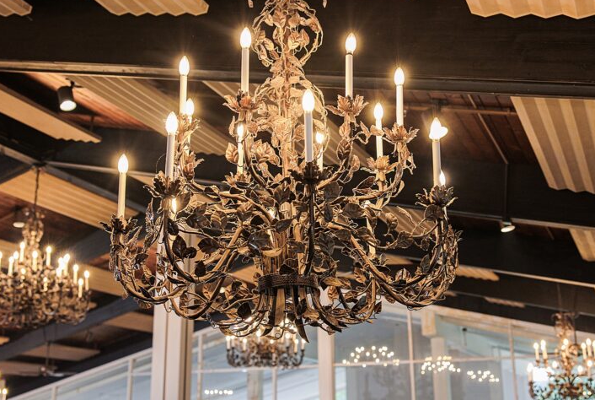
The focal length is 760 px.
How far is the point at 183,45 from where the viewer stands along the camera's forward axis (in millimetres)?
3564

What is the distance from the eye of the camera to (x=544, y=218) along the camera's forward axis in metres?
5.27

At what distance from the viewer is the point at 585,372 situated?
9.83 m

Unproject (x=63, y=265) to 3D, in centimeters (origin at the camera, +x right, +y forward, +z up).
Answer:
(-206, 669, -58)

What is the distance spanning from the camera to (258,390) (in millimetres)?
12830

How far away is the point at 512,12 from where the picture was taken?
10.1 feet

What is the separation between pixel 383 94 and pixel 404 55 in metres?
1.28

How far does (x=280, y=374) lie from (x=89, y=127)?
746 centimetres

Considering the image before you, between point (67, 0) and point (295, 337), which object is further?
point (295, 337)

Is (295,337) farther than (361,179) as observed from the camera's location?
Yes

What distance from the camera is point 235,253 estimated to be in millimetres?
2284

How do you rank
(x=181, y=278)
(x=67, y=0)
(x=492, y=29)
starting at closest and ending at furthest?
(x=181, y=278), (x=492, y=29), (x=67, y=0)

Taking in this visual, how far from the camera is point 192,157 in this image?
2290 millimetres

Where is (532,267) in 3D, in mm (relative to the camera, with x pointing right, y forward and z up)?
(2161, 7006, -617)

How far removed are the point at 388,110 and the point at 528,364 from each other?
7.08m

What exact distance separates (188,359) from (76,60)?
2.19m

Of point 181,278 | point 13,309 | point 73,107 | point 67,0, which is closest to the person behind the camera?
point 181,278

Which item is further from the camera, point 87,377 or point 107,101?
point 87,377

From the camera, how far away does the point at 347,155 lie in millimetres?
2148

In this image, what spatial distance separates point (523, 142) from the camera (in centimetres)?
492

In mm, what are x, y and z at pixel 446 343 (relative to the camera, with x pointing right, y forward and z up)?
(2365, 12092, -2285)

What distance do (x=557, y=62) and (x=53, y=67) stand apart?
237 cm

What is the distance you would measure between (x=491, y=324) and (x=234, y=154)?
1042 centimetres
